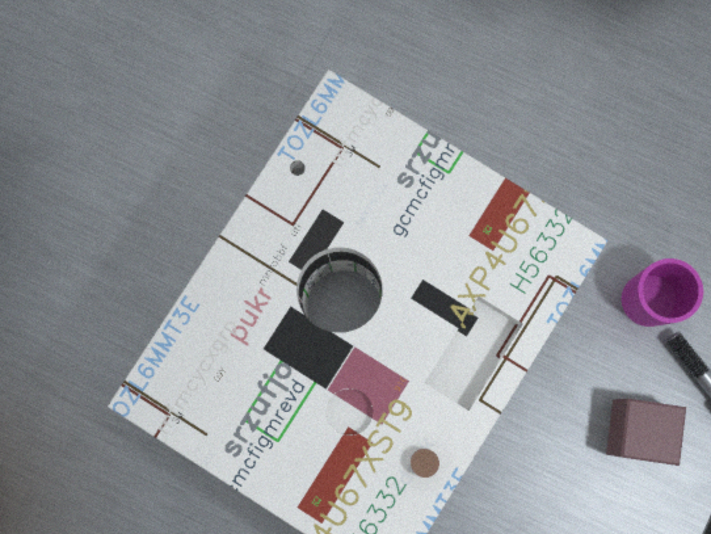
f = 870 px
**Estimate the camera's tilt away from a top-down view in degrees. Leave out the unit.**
10

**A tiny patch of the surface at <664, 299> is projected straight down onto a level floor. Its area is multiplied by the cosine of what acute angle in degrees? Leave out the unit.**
0

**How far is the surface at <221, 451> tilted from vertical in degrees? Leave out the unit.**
90

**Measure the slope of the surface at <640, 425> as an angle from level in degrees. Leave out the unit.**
0

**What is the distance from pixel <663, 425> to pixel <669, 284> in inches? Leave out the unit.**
3

